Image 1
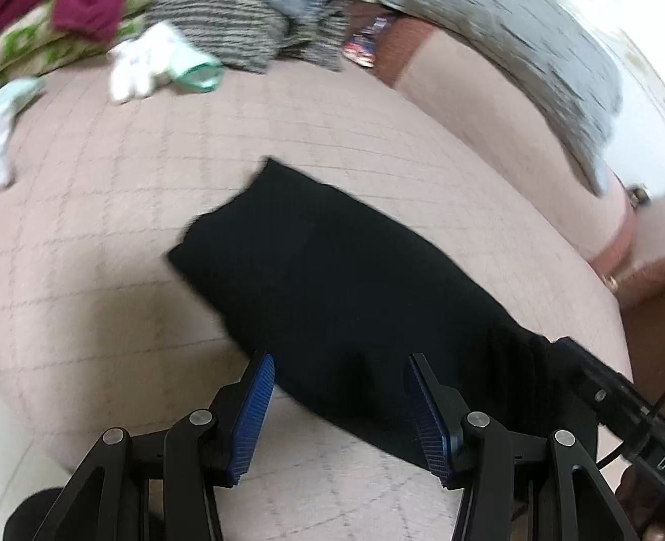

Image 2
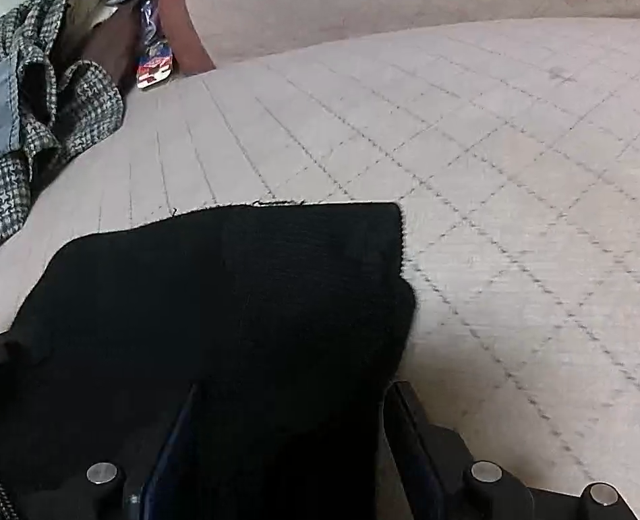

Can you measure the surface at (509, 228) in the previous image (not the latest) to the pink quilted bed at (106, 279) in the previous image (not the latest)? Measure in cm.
46.9
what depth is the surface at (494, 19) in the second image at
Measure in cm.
36.3
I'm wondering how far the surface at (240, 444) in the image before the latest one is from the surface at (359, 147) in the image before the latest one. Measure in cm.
31.4
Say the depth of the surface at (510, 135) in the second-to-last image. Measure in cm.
52.2
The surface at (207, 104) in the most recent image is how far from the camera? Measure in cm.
40.6
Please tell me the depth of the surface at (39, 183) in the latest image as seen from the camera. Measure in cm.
45.8
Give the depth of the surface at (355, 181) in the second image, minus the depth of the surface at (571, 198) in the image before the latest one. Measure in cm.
-29.6
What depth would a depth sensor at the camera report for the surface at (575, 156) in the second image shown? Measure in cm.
18.1
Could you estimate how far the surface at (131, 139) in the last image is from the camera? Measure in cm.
43.4
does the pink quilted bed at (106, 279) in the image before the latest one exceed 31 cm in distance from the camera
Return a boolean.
False
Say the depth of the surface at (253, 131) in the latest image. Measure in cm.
31.6
